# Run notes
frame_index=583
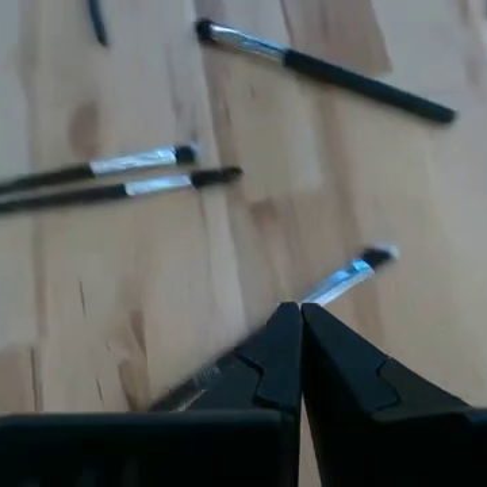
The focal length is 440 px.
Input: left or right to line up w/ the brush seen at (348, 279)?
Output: right
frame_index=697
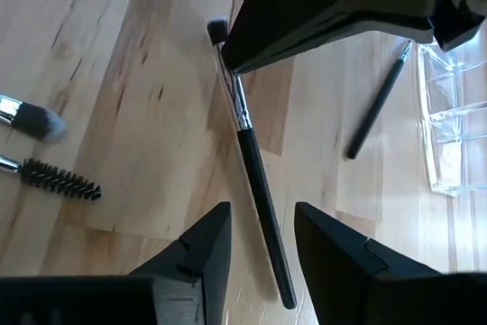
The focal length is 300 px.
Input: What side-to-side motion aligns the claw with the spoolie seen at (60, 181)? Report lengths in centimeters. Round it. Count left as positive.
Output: 7
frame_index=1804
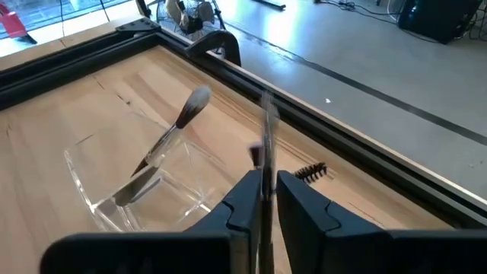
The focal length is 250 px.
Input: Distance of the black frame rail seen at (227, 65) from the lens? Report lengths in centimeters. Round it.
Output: 35
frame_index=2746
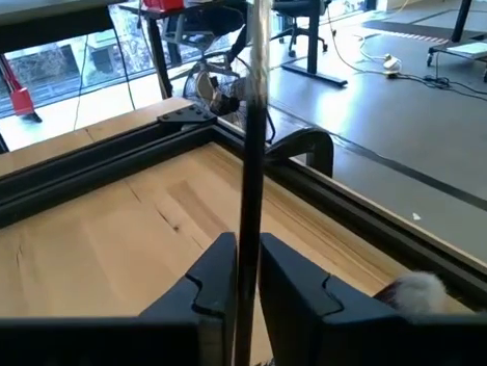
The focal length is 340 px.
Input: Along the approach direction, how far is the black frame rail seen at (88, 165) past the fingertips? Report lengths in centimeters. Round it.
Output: 28
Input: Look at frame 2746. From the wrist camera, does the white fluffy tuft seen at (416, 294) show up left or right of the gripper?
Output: right
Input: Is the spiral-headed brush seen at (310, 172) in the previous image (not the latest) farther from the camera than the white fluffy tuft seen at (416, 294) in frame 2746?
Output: yes
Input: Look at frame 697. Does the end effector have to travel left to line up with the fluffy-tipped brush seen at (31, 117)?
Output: yes
